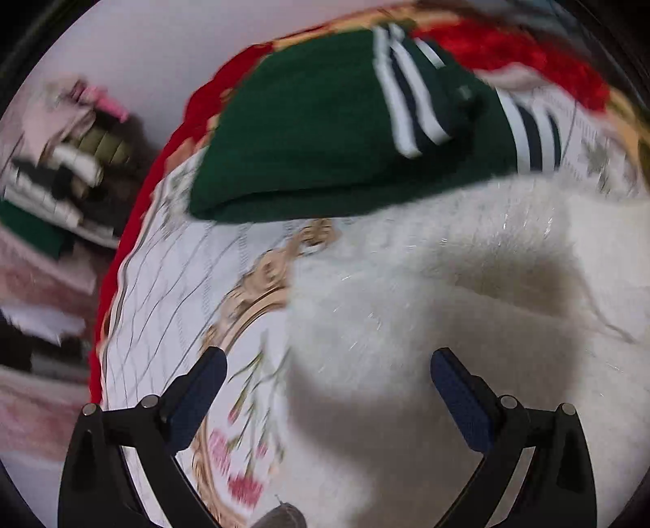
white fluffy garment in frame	Yes
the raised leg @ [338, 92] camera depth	Not in frame
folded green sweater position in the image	[325, 134]
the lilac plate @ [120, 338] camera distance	Not in view
